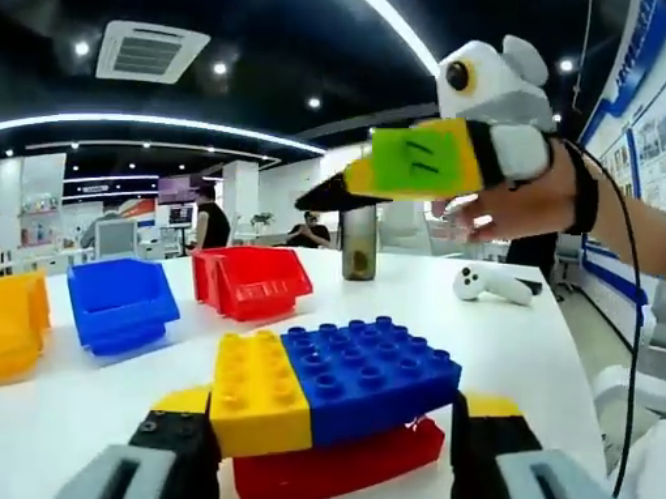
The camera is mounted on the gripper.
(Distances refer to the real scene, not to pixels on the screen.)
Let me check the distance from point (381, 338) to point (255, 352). The actual distance between point (381, 338) and point (255, 352) is close to 5.9 cm.
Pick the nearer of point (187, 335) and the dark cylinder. Of point (187, 335) and the dark cylinder, nearest the camera position is point (187, 335).
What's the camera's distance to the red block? The red block is at a depth of 8.7 cm.
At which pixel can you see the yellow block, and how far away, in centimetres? (257, 393), 8.4 cm
